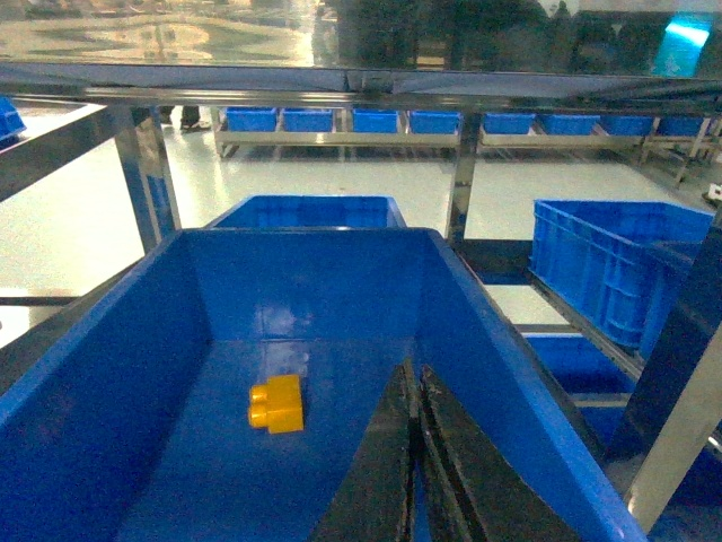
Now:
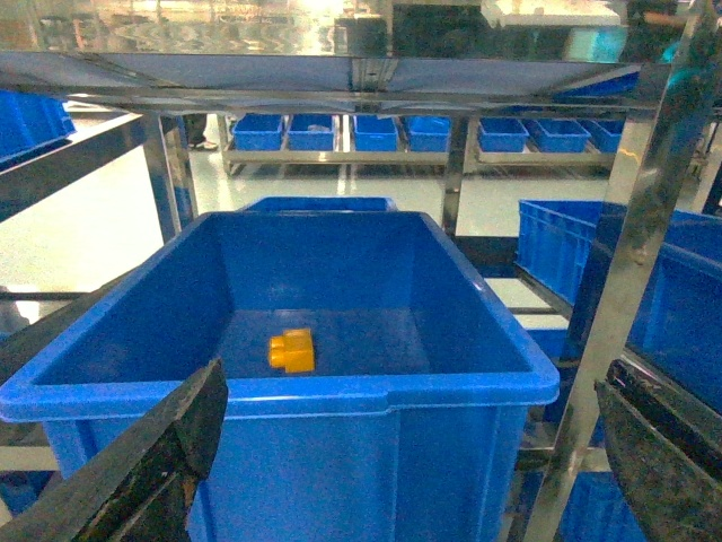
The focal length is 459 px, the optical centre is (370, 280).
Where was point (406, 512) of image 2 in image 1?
out of view
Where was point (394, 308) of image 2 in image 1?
[397, 337]
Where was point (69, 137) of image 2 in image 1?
[17, 133]
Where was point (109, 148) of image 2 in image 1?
[69, 146]
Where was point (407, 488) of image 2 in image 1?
out of view
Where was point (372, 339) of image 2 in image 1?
[373, 380]
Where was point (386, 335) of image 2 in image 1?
[388, 376]
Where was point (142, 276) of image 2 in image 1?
[77, 340]
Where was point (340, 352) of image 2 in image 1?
[334, 400]
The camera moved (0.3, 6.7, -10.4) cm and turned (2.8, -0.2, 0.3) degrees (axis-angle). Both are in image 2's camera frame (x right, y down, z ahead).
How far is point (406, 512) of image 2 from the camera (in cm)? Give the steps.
In image 1: out of view, so can't triangulate
Depth by eye: about 32.4 cm
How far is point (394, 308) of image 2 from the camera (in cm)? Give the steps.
In image 1: (397, 337)
Lens distortion: small
Without the rotation = (397, 337) rotated by (-2.8, 0.2, -0.3) degrees = (399, 360)
Disparity in y = 360 - 308 = 52 px
Pixels from centre = 360 - 280 = 80 px
Depth = (focal length * move down - pixels from centre * move ahead) / disparity = (459 * 6.7 - 80 * (-10.4)) / 52 = (3075.3 - (-832)) / 52 = 3907.3 / 52 = 75.1 cm
